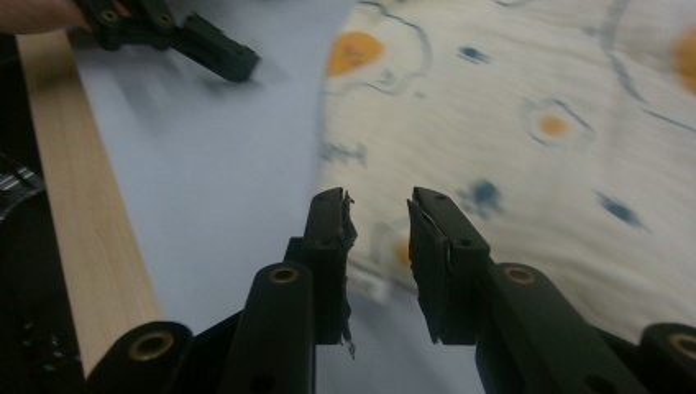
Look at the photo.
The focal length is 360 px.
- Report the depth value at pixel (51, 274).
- Approximately 0.250 meters
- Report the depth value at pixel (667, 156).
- Approximately 0.145 meters
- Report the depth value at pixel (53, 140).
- Approximately 0.238 meters
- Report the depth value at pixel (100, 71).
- Approximately 0.232 meters
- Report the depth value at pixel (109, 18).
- Approximately 0.163 meters
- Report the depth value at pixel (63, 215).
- Approximately 0.210 meters
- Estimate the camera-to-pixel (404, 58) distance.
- Approximately 0.193 meters
